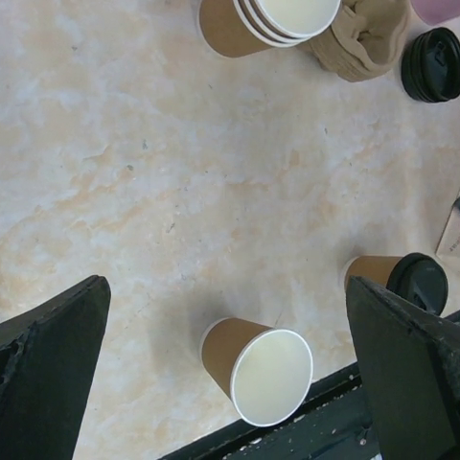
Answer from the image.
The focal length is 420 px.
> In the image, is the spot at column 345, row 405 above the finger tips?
no
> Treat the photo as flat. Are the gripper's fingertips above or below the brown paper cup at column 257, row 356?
above
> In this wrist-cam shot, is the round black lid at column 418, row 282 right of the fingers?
yes
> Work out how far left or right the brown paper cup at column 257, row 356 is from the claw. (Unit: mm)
28 mm to the right
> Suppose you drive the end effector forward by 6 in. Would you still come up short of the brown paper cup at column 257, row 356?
no
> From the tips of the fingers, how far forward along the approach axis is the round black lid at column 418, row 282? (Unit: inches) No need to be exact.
roughly 6 in
